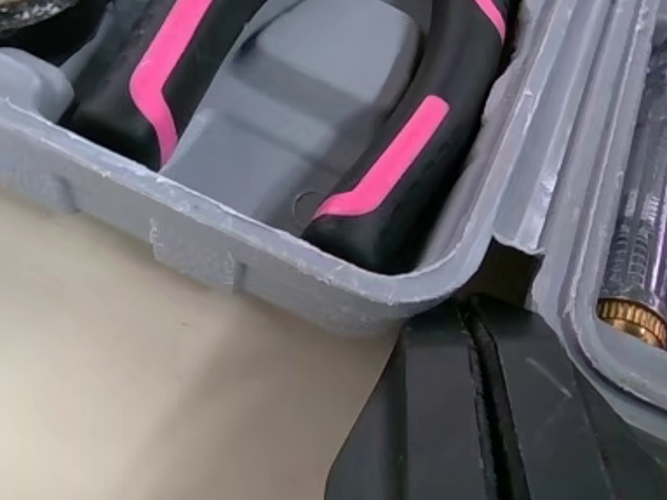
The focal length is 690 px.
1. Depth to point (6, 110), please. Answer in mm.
88 millimetres
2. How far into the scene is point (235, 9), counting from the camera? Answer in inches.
4.3 inches
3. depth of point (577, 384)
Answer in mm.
70 millimetres
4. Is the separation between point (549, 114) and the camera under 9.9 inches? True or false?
true
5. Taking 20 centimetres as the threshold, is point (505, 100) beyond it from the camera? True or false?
false
